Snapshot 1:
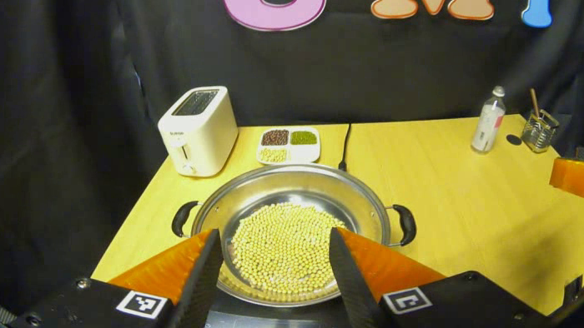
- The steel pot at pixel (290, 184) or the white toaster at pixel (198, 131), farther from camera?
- The white toaster
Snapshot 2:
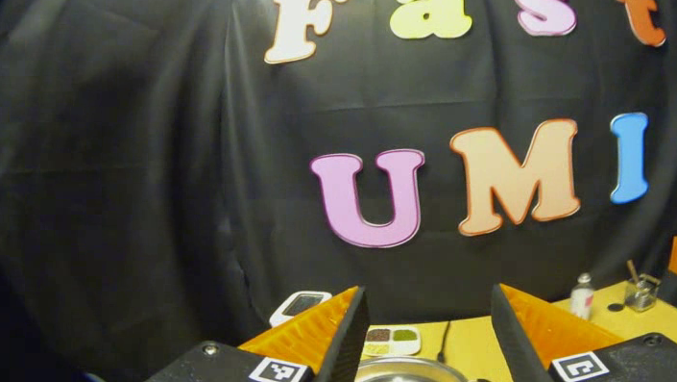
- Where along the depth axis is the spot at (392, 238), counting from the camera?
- Approx. 801 mm
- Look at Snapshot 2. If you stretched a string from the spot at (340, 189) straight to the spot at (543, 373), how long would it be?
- Approx. 760 mm
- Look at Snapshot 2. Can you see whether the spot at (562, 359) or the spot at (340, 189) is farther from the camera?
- The spot at (340, 189)
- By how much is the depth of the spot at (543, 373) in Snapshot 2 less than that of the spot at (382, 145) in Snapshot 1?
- 595 mm
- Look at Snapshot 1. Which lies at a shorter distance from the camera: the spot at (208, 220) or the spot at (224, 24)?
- The spot at (208, 220)
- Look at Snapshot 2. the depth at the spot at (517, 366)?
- Approx. 79 mm
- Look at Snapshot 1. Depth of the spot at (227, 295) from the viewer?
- Approx. 346 mm
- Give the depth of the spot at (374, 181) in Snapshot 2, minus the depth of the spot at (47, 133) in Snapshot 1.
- 364 mm
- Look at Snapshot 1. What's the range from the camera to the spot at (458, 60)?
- Approx. 552 mm
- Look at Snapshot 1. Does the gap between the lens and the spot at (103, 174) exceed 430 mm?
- Yes
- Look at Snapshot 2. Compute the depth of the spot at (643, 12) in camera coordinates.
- Approx. 425 mm
